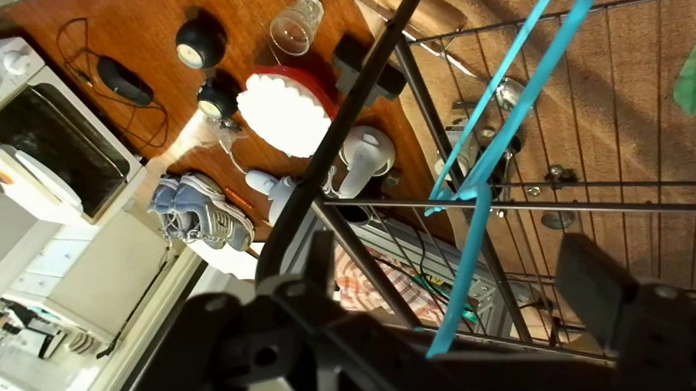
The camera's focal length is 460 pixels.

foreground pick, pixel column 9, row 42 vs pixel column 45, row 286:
pixel column 9, row 42
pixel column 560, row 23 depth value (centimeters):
47
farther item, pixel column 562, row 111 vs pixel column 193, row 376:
pixel column 562, row 111
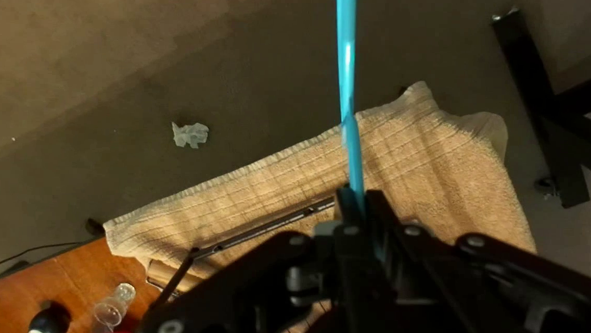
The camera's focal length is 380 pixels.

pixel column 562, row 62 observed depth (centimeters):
113
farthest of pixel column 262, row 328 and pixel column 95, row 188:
pixel column 95, row 188
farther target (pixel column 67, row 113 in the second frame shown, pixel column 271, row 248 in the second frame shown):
pixel column 67, row 113 in the second frame shown
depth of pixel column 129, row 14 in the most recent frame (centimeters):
126
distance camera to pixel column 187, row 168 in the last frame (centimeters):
143
